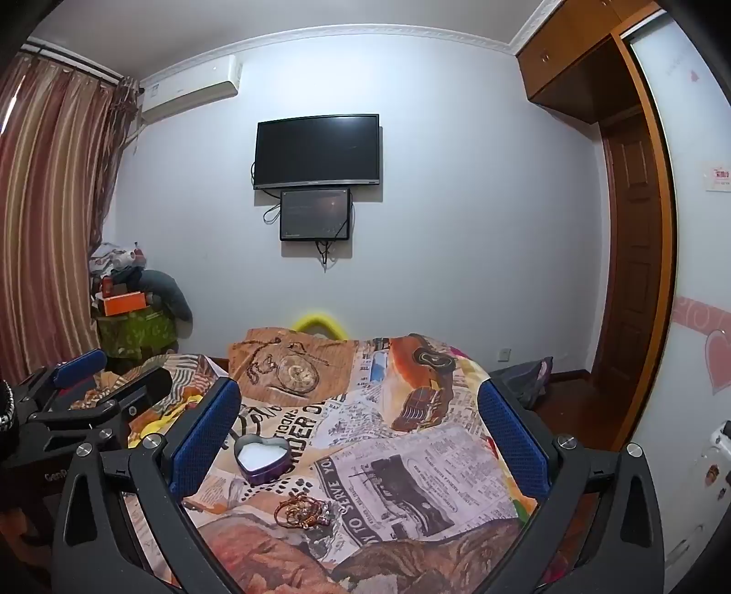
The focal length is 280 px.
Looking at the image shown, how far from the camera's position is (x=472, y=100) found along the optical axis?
1.355m

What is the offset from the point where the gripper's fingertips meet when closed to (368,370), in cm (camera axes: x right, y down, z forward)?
(4.0, 18.7, 77.7)

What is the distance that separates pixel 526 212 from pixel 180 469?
6.285 ft

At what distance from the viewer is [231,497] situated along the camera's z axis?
0.318 metres

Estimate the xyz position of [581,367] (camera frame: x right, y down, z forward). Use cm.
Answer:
(179.1, 52.0, 167.3)

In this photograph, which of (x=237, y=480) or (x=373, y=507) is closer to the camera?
(x=373, y=507)

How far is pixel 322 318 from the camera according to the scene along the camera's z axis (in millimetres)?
1667

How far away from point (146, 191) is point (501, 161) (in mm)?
2478

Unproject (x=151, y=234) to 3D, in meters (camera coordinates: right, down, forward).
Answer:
(-1.494, -0.497, 1.620)

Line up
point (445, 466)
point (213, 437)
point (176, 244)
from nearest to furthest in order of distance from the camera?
point (213, 437)
point (445, 466)
point (176, 244)

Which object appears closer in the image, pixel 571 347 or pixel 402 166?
pixel 402 166

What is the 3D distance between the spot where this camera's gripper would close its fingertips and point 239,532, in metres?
0.285

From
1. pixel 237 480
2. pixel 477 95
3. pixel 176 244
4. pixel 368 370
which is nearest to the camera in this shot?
pixel 237 480

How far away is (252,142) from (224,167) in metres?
0.241

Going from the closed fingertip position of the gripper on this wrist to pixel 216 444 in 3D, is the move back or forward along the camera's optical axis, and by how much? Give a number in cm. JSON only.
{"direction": "back", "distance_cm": 4.7}

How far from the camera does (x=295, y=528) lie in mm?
250

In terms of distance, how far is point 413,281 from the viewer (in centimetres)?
161.3

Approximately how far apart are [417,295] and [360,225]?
0.528 metres

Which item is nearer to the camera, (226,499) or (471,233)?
(226,499)

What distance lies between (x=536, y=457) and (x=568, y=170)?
2182 millimetres

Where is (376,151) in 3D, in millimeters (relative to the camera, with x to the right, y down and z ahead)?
(111, -839, 1406)

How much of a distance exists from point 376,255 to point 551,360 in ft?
4.197

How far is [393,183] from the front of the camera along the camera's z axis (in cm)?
150.5

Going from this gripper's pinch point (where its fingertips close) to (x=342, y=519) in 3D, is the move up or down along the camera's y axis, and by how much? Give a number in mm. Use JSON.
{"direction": "down", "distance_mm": 233}

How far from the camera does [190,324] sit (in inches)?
68.28

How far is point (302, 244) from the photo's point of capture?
1599 mm

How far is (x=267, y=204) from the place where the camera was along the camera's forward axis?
156.0 centimetres
